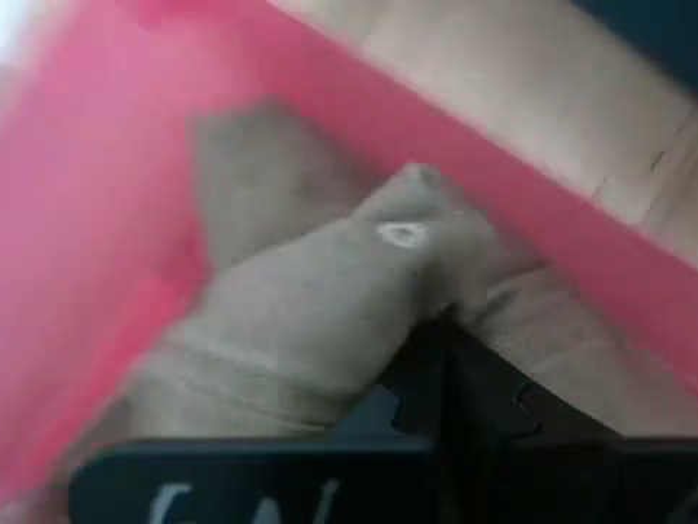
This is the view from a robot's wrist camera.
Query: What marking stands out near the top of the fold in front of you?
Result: There is a small whitish oval ring with a darker centre, like an eyelet or buttonhole.
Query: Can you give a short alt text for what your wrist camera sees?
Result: A blurry close-up of crumpled greyish-tan fabric against something bright pink, with dark gripper parts at the bottom.
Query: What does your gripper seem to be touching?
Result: Crumpled greyish-tan fabric
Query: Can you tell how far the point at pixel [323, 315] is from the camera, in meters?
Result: 0.098 m.
